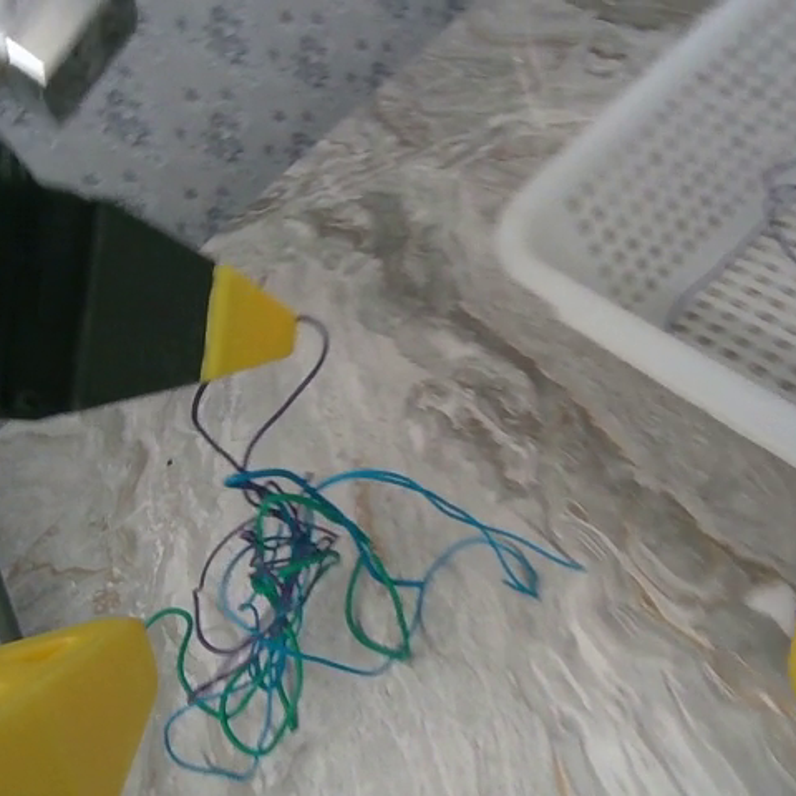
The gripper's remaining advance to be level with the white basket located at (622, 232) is twenty-five centimetres.
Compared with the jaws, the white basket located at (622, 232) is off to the right.
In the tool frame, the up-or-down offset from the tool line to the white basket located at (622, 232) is one centimetre up.
